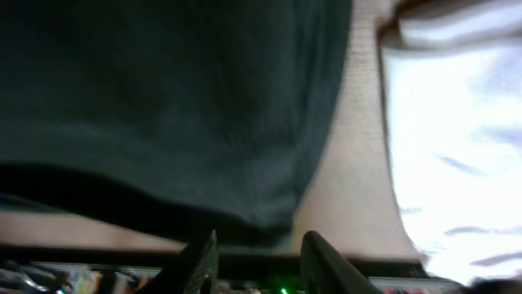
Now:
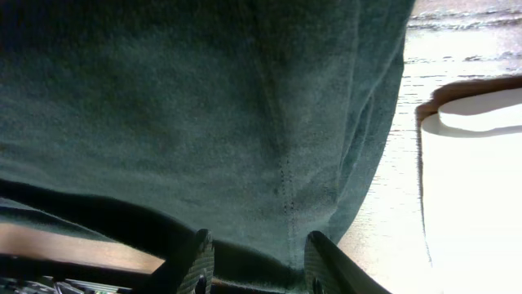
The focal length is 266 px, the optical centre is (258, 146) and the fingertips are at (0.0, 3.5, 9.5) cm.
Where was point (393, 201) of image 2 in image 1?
[357, 143]
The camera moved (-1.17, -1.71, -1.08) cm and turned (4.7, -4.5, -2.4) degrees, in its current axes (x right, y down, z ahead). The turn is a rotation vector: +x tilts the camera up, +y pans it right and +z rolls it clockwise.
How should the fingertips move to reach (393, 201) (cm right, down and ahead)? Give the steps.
Same point in image 1: (357, 143)
Lens distortion: small
Corrected for the turn = (357, 143) rotated by (-4.7, 4.5, 2.4) degrees = (381, 170)
Shift in y = 170 - 201 = -31 px
Pixels from centre = 170 - 146 = 24 px
Depth = (focal length × move down - pixels from centre × move ahead) / shift = (266 × (-1.71) - 24 × (-1.08)) / (-31) = (-454.86 - (-25.92)) / (-31) = -428.94 / (-31) = 13.8 cm
Right of the camera = (x - centre x) × depth / focal length = (393 - 258) × 13.8 / 266 = 7.0 cm
Down from the camera = (y - centre y) × depth / focal length = (201 - 146) × 13.8 / 266 = 2.9 cm
From the fingertips = (right, down, depth) - fingertips = (7.0, 2.9, 13.8) - (0.0, 3.5, 9.5) = (7.0, -0.6, 4.3) cm
Between the fingers? no
